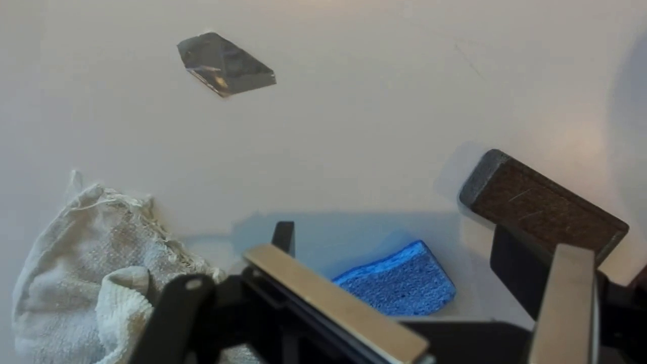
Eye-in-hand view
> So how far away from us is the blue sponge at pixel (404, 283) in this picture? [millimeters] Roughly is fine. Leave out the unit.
324
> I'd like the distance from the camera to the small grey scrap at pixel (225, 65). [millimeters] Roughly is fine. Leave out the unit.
286
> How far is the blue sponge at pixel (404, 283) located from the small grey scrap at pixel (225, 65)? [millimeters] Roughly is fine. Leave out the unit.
233
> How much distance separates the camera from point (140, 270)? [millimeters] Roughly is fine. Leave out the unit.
326
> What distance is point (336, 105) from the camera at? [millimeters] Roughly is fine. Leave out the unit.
293
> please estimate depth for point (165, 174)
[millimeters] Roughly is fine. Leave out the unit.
314
